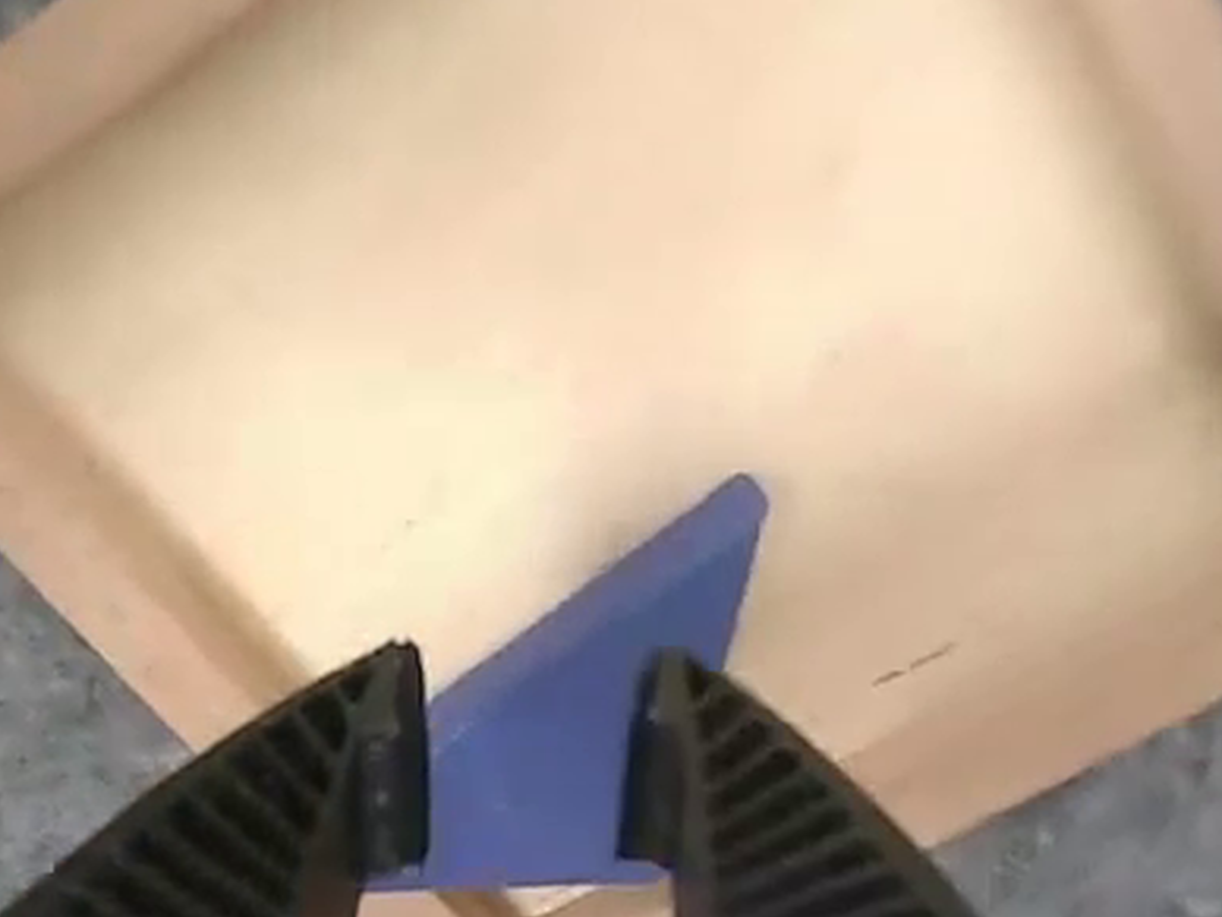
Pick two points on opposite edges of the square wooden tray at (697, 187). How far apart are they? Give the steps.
Real span ≈ 12.8 cm
Opposite edges: (46, 596), (1221, 3)
Span in pixels = √((1221 − 46)² + (596 − 3)²) = 1316 px
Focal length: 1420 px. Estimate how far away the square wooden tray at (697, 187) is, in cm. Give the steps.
Distance from the camera = focal length × real span / span in pixels = 1420 × 12.8 / 1316 = 13.8 cm
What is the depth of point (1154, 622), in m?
0.158
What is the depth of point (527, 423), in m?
0.149
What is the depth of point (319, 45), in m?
0.133
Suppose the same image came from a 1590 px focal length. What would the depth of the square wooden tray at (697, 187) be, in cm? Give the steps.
Distance from the camera = focal length × real span / span in pixels = 1590 × 12.8 / 1316 = 15.5 cm
